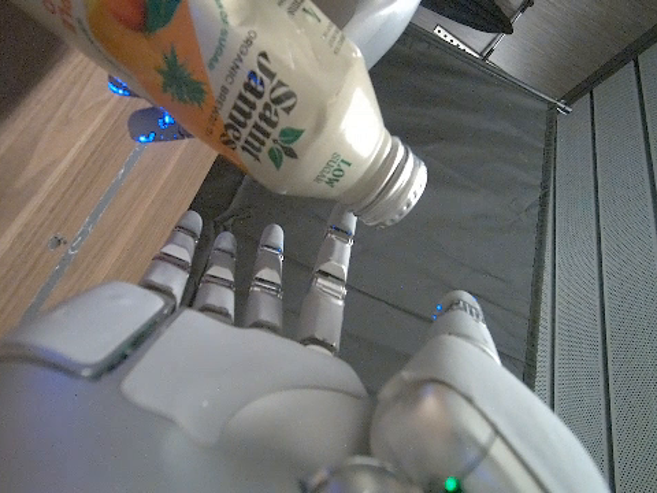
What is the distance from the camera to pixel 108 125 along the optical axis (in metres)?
0.250

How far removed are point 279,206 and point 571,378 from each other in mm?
1452

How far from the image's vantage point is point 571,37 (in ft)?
5.952

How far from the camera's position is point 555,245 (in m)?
1.708

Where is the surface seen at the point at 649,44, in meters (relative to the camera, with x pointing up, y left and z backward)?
(0.938, -1.597, -1.793)

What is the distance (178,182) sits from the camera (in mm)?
463

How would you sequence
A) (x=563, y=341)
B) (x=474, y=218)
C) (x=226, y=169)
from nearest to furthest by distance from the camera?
(x=226, y=169) → (x=474, y=218) → (x=563, y=341)

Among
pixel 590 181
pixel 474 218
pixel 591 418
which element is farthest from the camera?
pixel 590 181

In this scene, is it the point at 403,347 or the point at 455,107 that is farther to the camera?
the point at 455,107

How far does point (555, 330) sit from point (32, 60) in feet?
6.109

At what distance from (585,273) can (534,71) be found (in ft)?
3.734

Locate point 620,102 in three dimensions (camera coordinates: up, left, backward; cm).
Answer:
(68.7, -149.1, -180.8)

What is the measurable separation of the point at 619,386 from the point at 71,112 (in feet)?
5.824

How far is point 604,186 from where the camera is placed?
1.674 metres

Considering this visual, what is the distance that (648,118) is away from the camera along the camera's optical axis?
1655 millimetres

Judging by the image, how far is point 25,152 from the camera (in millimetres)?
177

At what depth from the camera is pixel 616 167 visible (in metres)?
1.667

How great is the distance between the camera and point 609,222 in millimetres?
1581

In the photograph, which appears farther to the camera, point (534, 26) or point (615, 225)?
point (534, 26)

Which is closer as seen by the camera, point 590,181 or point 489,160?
point 489,160

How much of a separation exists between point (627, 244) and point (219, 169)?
174.2 cm

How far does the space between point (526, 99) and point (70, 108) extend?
1193mm

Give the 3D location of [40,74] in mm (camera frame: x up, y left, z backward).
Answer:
(98, 178, -170)
